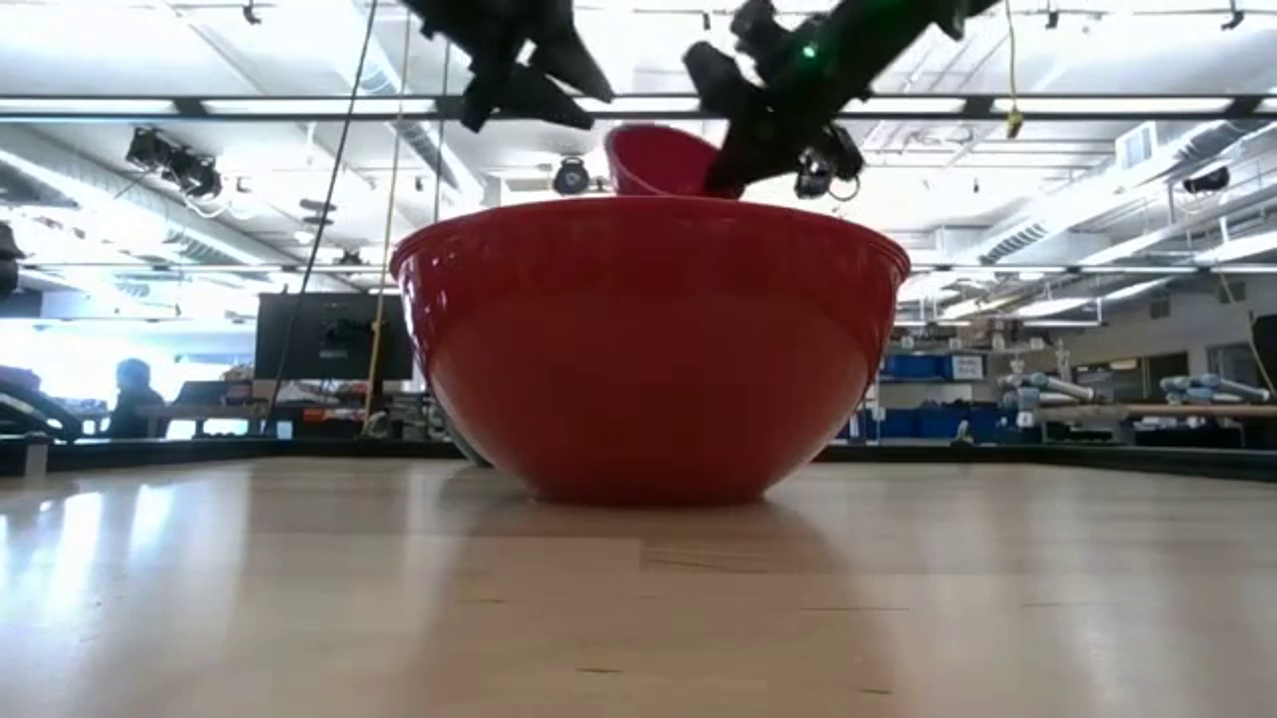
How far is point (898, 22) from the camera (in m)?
0.422
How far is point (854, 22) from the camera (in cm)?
43.0
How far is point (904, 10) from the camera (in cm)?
41.7
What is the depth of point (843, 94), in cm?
46.0
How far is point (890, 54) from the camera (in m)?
0.440
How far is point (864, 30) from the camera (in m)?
0.429
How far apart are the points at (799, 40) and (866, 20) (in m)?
0.059
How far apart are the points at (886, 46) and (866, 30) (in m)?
0.018
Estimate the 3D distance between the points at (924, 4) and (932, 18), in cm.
1.5
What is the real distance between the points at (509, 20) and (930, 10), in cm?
28.8
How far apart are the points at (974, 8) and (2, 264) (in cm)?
66.4
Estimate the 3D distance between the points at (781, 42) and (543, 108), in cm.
19.4
